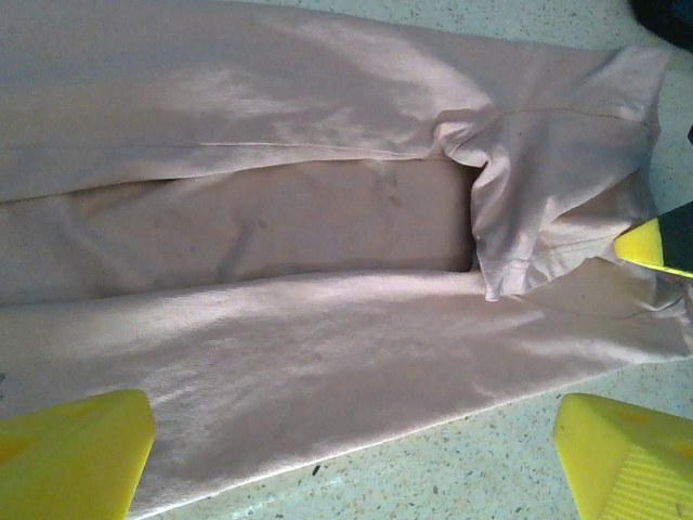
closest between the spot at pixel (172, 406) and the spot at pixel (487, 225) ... The spot at pixel (172, 406)
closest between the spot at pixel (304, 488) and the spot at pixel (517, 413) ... The spot at pixel (304, 488)
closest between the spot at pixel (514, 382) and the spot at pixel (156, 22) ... The spot at pixel (156, 22)
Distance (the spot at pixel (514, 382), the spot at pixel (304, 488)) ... 15.6 centimeters
